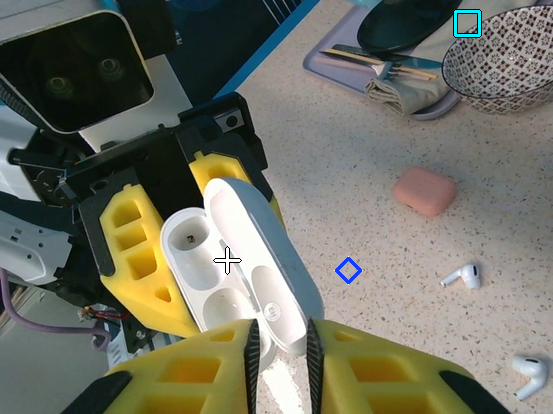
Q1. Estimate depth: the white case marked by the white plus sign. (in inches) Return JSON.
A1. {"answer_in": 4.6}

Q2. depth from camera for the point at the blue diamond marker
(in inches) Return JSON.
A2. {"answer_in": 14.7}

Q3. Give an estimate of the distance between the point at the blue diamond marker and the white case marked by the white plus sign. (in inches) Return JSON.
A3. {"answer_in": 11.0}

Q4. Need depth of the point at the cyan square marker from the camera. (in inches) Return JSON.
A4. {"answer_in": 16.4}

